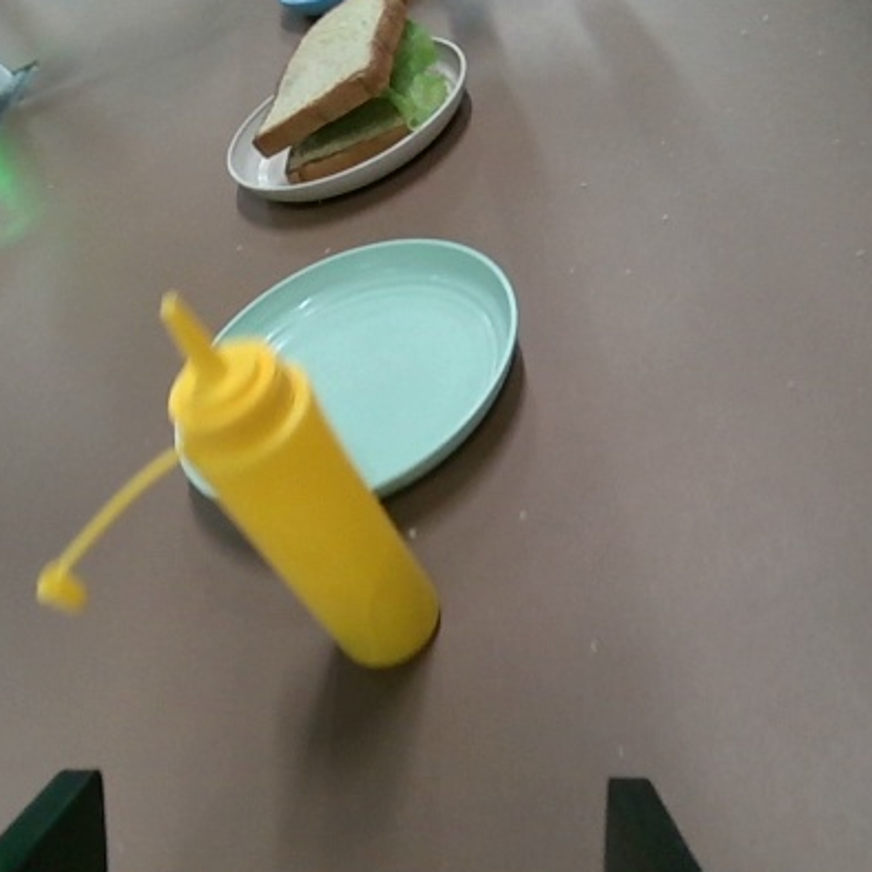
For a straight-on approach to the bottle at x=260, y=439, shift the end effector 3.6cm left and 6.1cm up.
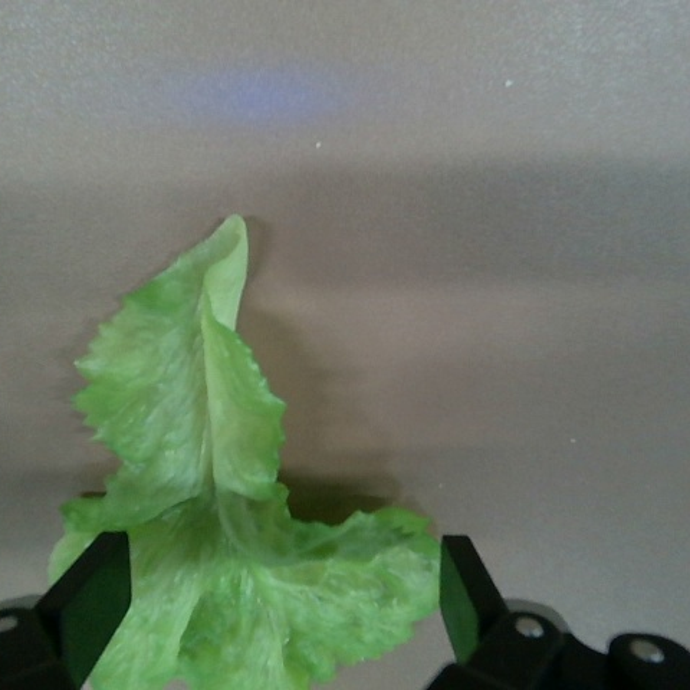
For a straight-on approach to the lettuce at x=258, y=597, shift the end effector 1.1cm left and 2.1cm down.
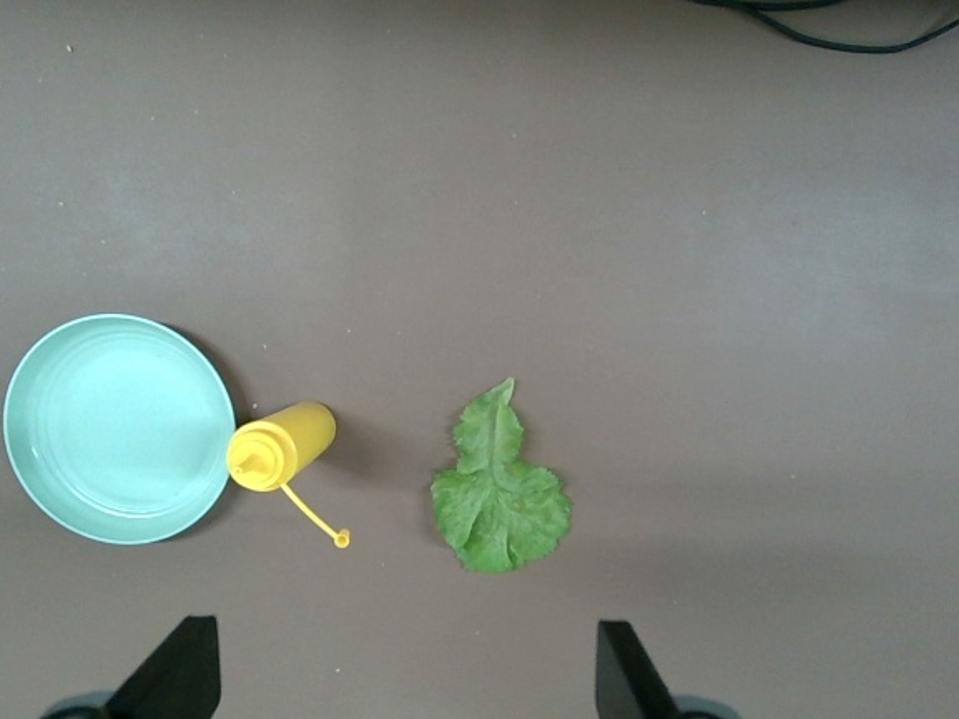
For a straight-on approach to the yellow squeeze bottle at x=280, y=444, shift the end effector 10.1cm left and 0.2cm up.
